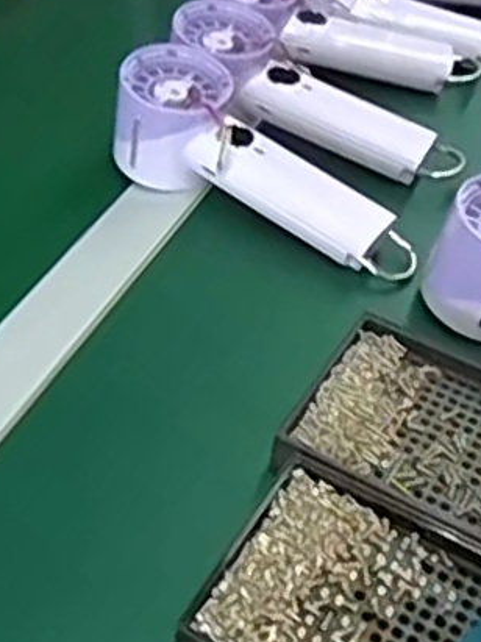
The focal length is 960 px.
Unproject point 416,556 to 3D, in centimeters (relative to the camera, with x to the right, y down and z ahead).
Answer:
(6.9, 9.2, 38.3)

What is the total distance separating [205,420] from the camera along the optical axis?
0.552m

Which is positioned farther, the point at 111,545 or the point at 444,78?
the point at 444,78

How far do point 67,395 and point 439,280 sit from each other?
21.3 centimetres

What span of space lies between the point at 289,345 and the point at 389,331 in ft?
0.343

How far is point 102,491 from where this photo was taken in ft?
1.749

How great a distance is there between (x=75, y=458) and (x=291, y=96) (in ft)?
0.803

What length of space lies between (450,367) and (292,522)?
0.376ft

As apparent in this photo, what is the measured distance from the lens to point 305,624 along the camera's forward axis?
0.362 meters

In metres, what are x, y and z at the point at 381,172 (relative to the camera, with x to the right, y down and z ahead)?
(0.086, -0.090, 0.574)

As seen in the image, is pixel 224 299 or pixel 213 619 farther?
pixel 224 299

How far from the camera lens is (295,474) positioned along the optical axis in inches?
15.79

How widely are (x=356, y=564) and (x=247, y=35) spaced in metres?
0.349

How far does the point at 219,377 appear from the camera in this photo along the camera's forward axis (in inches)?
21.88

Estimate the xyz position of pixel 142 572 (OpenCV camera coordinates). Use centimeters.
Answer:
(-5.1, 13.1, 52.4)

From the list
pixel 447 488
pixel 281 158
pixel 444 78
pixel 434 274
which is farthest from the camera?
pixel 444 78

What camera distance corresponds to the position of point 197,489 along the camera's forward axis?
0.546 metres

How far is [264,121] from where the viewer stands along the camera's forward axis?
0.585m

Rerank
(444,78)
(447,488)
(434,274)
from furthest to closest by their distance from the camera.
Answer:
(444,78), (434,274), (447,488)

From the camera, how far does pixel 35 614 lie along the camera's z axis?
0.492 m

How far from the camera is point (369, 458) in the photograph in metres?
0.413

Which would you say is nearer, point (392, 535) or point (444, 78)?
point (392, 535)

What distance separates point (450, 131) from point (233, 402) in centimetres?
25.1
